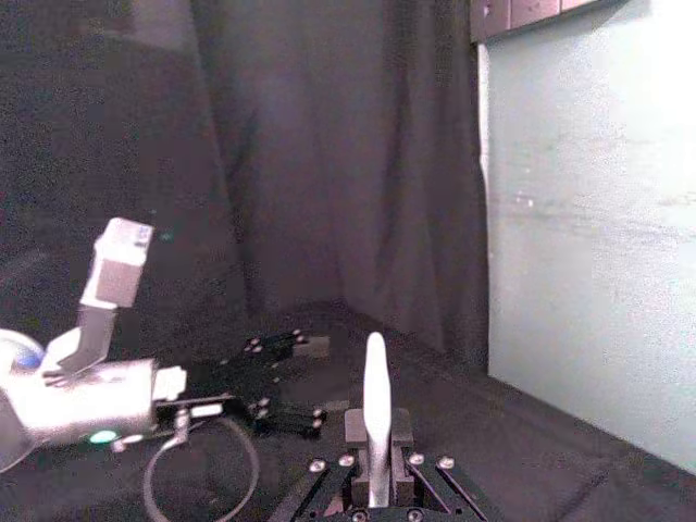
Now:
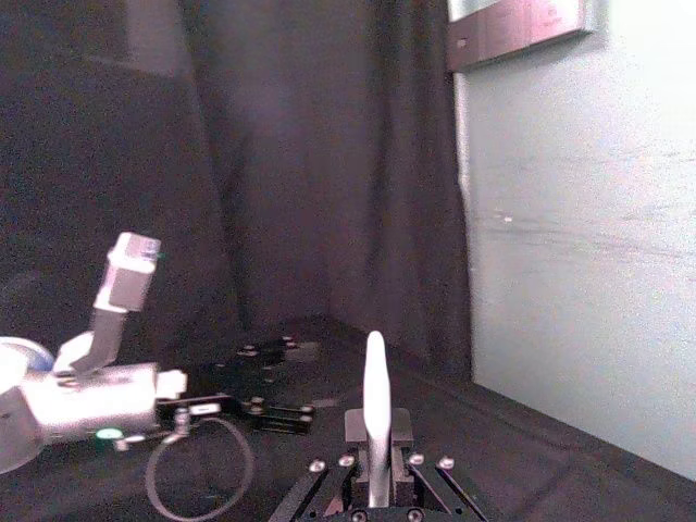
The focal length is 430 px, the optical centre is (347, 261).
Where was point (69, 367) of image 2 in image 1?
[56, 365]
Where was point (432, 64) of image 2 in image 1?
[452, 36]
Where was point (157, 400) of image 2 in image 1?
[154, 401]
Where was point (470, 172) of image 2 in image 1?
[490, 152]
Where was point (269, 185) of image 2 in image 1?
[278, 166]
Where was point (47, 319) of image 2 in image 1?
[49, 305]
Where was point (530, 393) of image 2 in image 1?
[549, 385]
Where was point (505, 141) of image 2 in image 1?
[529, 120]
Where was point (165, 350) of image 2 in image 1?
[170, 339]
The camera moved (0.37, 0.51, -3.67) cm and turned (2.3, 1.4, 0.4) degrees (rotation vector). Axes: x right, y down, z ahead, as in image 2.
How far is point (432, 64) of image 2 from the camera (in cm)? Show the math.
Same point in image 1: (452, 36)
Lens distortion: small
Without the rotation = (452, 36) rotated by (-2.3, -1.4, -0.4) degrees = (438, 58)
Disparity in x = 438 − 432 = 6 px, too small to triangulate
Estimated depth ≈ 82.3 cm
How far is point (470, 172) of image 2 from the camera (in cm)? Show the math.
Same point in image 1: (490, 152)
Lens distortion: small
Without the rotation = (490, 152) rotated by (-2.3, -1.4, -0.4) degrees = (476, 170)
Disparity in x = 476 − 470 = 6 px, too small to triangulate
Estimated depth ≈ 87.4 cm
